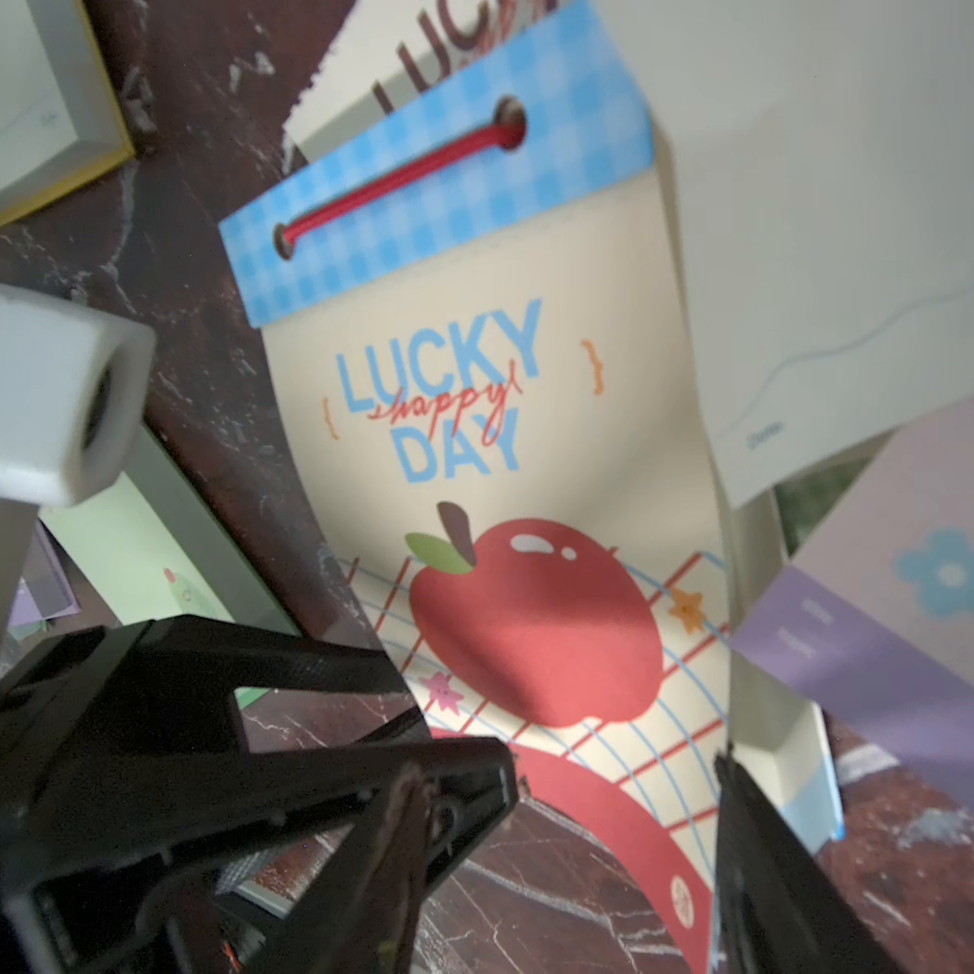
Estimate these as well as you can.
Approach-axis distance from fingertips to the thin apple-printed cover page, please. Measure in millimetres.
38 millimetres
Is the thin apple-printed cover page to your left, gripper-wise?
yes
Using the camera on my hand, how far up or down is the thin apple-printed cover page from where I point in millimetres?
up 55 millimetres
